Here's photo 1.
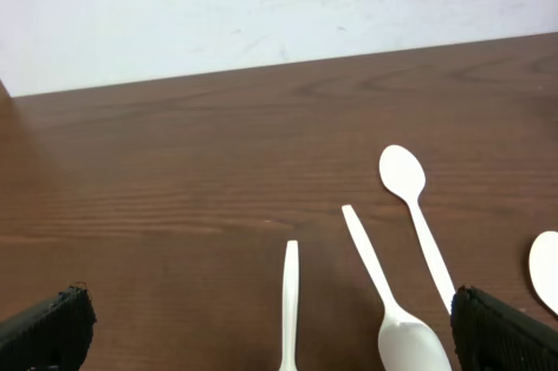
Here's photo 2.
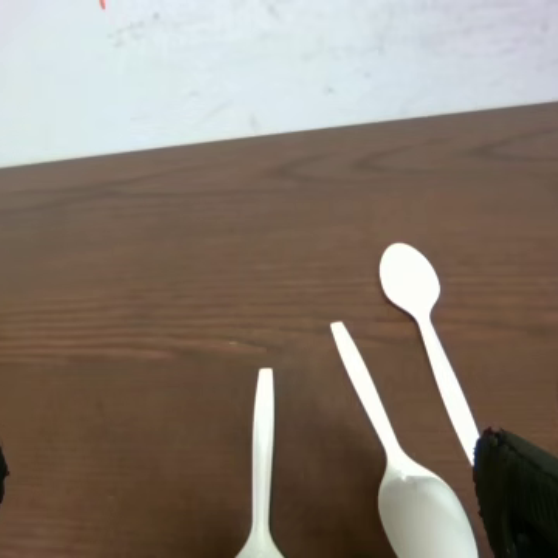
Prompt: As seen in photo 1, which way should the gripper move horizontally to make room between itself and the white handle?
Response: left

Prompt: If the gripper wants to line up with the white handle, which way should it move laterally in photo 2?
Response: right

